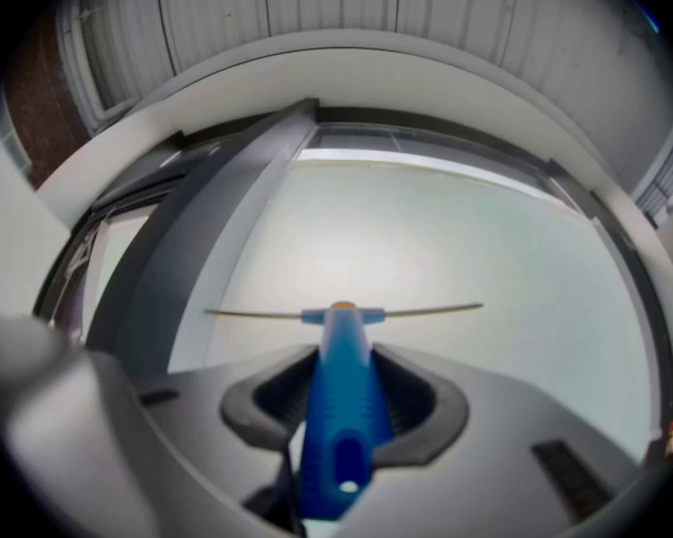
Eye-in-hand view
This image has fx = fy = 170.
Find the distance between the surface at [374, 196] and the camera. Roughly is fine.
From the viewpoint of this photo, the surface at [374, 196] is 324 millimeters away.
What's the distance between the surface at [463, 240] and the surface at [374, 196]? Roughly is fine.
The 3D distance between the surface at [463, 240] and the surface at [374, 196] comes to 193 millimeters.
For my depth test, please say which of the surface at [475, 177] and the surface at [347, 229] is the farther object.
When the surface at [475, 177] and the surface at [347, 229] are compared by camera distance, the farther is the surface at [475, 177].
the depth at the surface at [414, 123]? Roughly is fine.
The surface at [414, 123] lies at roughly 642 millimeters from the camera.
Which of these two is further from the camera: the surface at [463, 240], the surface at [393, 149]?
As for the surface at [463, 240] and the surface at [393, 149], the farther away is the surface at [393, 149].
